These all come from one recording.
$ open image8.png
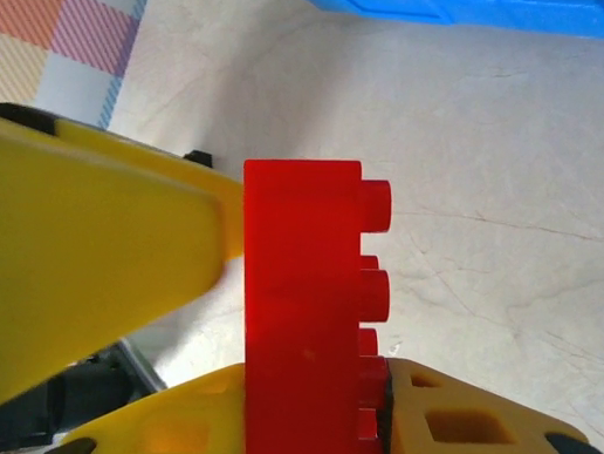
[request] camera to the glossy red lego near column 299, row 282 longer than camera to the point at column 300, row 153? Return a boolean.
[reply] false
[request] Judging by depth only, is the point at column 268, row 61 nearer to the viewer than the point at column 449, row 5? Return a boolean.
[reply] false
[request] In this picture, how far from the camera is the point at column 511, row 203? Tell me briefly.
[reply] Close to 237 millimetres.
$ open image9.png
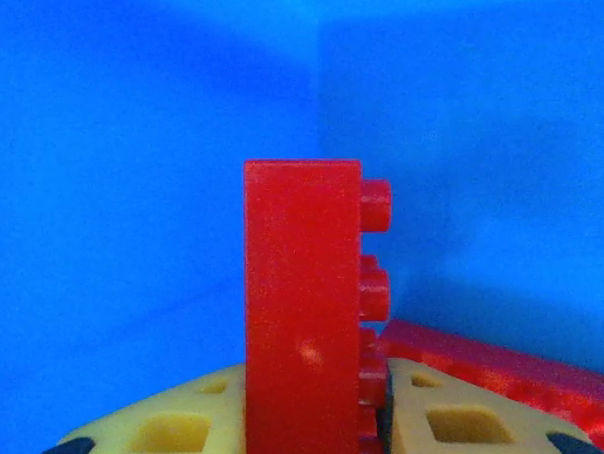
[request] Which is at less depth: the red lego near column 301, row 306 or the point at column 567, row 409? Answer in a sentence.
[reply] The red lego near column 301, row 306 is closer to the camera.
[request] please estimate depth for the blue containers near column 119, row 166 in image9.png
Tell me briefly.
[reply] About 83 millimetres.
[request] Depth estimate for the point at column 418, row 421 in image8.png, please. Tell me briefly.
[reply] Looks like 67 millimetres.
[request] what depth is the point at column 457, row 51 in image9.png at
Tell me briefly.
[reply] Roughly 125 millimetres from the viewpoint.
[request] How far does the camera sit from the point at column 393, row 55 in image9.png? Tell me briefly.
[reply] Looks like 132 millimetres.
